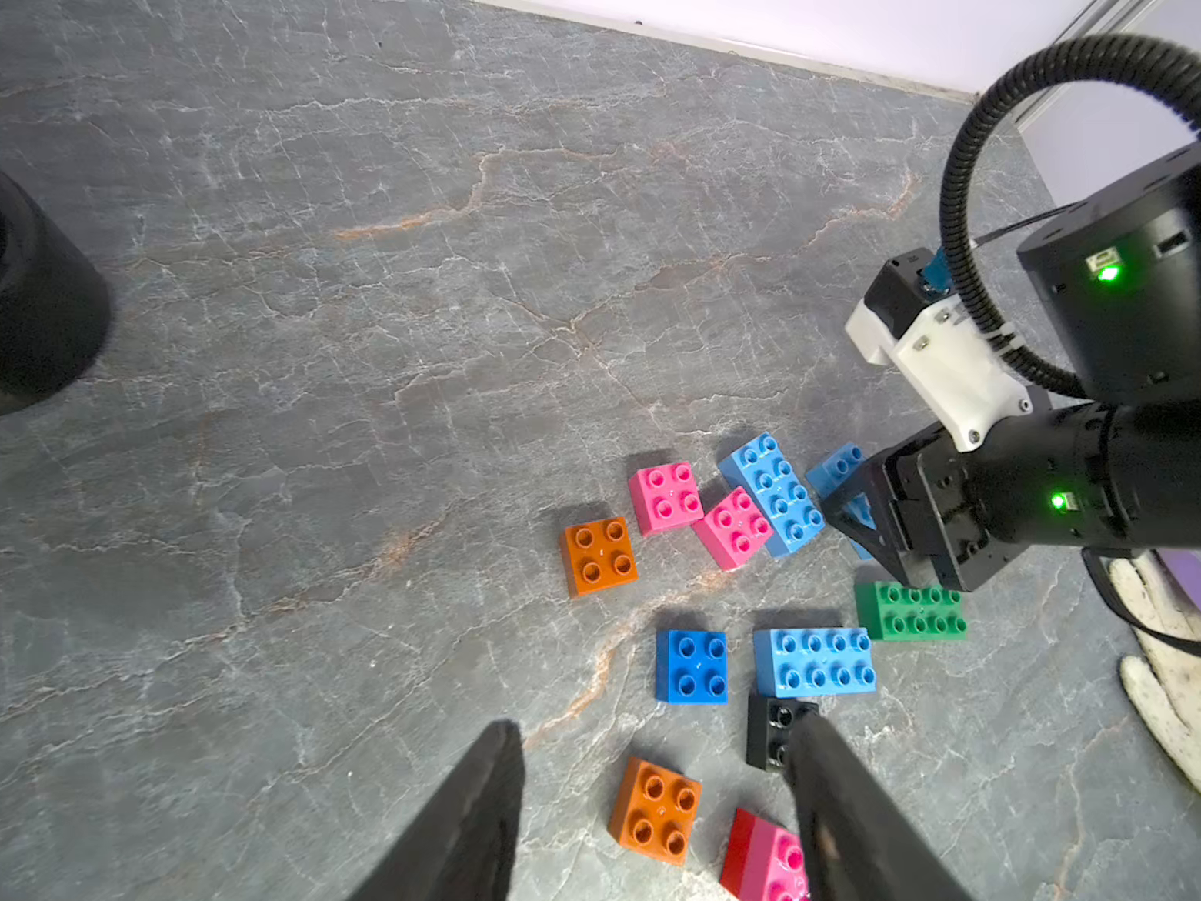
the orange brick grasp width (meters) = 0.037
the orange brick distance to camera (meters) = 0.232
